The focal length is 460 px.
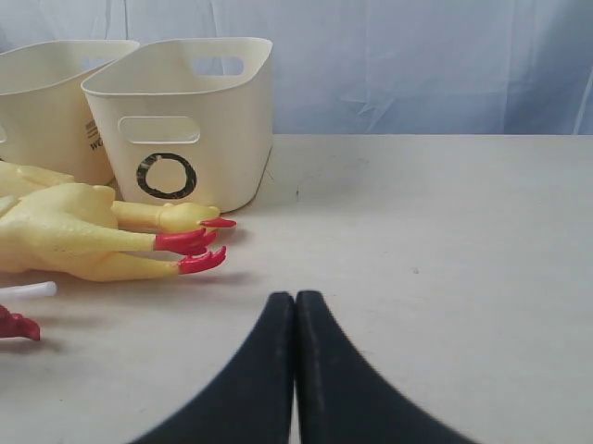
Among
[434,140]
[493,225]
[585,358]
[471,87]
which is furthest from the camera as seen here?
[471,87]

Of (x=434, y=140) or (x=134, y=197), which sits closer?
(x=134, y=197)

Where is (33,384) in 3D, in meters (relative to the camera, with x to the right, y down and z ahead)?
(-0.193, 0.135, 0.341)

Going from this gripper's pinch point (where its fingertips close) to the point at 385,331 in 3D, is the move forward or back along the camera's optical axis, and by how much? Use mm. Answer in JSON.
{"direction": "forward", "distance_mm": 243}

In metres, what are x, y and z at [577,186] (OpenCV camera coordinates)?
(0.328, -0.019, 0.534)

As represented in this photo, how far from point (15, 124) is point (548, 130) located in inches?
30.25

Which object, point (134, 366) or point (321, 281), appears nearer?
point (134, 366)

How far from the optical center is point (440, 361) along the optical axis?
0.337m

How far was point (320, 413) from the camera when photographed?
6.6 cm

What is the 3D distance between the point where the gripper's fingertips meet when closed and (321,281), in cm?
30.0

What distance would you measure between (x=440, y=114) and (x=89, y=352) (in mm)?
648

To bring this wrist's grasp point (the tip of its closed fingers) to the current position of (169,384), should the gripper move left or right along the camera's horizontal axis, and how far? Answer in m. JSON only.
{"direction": "left", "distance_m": 0.090}

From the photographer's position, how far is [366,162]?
0.616 meters

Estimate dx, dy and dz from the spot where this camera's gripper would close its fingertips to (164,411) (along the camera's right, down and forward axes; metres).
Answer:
(-0.088, 0.111, 0.195)

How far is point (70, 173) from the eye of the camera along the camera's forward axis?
52.0cm

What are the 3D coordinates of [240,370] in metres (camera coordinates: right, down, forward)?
(-0.009, 0.029, 0.080)

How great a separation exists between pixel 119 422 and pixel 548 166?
1.790ft

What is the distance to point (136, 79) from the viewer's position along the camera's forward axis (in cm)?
57.4

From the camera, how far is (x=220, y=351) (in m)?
0.355

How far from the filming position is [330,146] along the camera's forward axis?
26.22 inches

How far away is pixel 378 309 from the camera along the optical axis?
1.260 feet

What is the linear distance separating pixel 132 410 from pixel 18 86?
1.678 ft

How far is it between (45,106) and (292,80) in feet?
1.413

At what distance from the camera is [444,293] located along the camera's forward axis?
39.6cm

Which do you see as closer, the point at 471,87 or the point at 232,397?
the point at 232,397

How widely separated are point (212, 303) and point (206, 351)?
0.171ft

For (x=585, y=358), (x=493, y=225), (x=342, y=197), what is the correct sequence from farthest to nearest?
1. (x=342, y=197)
2. (x=493, y=225)
3. (x=585, y=358)
